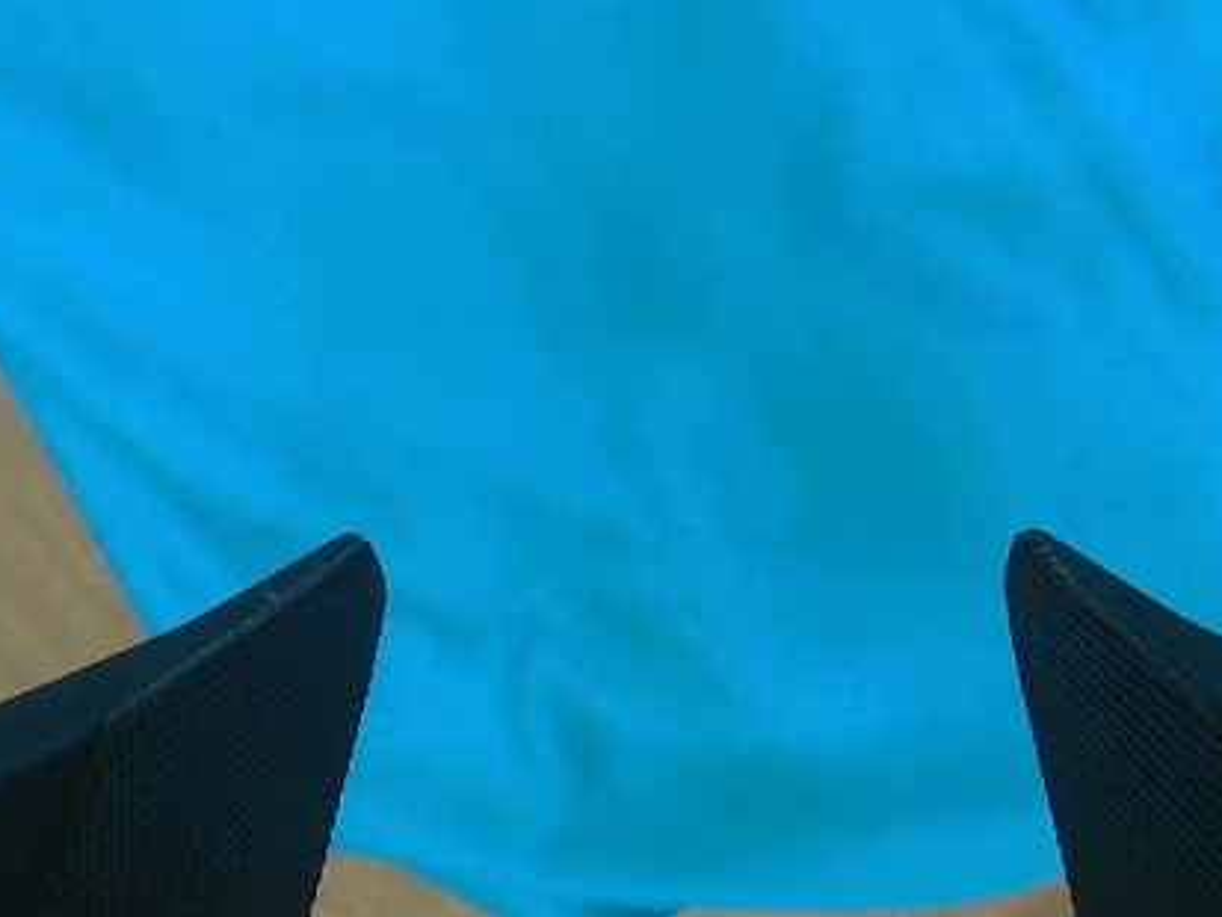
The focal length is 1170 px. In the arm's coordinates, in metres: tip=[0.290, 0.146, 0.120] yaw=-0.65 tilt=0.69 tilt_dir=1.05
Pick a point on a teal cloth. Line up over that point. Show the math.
Teal cloth: at (687, 164)
Spot straight below the gripper: (753, 412)
Offset right in the image: about -0.012 m
Offset up in the image: about 0.051 m
Image right, in the arm's axes = (cos(yaw), sin(yaw)) = (cos(-0.65), sin(-0.65)) = (0.796, -0.605)
Image up, in the arm's axes = (-sin(yaw), cos(yaw)) = (0.605, 0.796)
Move = offset right * image right + offset up * image up = -0.012 * (0.796, -0.605) + 0.051 * (0.605, 0.796) = (0.021, 0.048) m
Goal = tip + move = (0.290, 0.146) + (0.021, 0.048) = (0.311, 0.194) m
Length of the move = sqrt(0.021^2 + 0.048^2) = 0.052 m
Lined up already (within 0.02 m)? 0.052 >= 0.02, so no
